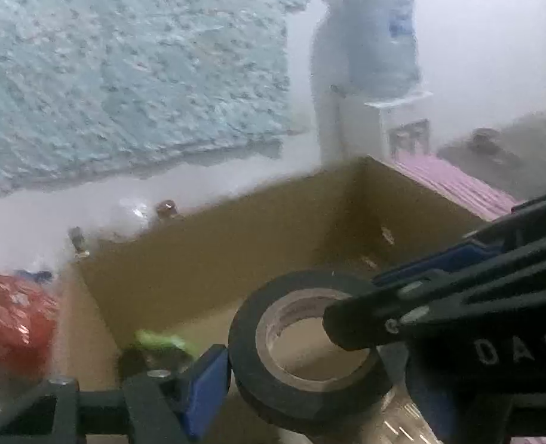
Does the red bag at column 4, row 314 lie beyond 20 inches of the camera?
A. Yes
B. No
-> A.
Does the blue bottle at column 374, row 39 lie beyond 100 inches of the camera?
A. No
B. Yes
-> A.
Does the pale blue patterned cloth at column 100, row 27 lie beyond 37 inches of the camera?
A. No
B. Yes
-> B.
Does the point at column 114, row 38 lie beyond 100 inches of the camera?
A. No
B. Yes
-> A.
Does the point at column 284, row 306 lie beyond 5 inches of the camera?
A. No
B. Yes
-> B.
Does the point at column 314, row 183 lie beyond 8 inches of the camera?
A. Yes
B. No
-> A.
